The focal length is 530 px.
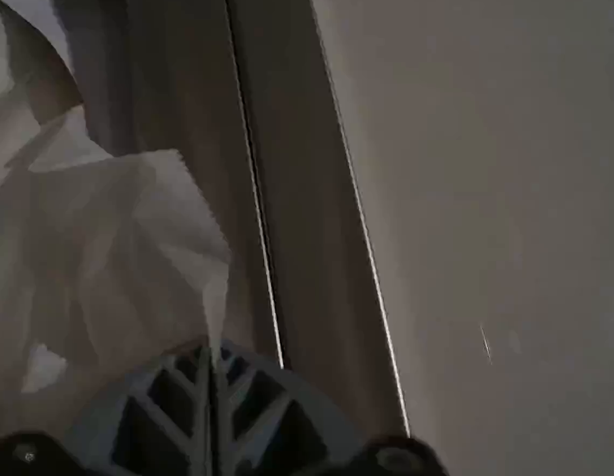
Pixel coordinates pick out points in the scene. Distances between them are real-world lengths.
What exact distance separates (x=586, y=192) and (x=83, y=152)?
0.475ft

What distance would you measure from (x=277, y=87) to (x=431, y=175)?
51mm

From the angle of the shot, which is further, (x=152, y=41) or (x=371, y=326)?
(x=152, y=41)

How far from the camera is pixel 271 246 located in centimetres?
13.8

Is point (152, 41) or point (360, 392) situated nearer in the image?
point (360, 392)

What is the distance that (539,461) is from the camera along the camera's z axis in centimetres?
13.0

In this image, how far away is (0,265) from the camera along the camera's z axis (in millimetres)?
134

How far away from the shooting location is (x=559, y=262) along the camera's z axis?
5.75 inches

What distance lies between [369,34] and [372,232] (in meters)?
0.066

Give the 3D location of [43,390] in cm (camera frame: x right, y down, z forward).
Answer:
(-6.5, 4.0, 12.4)

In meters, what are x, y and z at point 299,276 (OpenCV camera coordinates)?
(-0.001, 0.010, 0.136)

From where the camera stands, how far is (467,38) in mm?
167

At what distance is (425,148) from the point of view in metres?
0.155

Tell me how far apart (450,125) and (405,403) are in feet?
0.260

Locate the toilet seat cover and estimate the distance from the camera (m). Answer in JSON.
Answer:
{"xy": [68, 241], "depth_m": 0.136}

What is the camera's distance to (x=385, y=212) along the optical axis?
14.8 cm

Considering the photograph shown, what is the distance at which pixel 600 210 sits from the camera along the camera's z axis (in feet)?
0.496
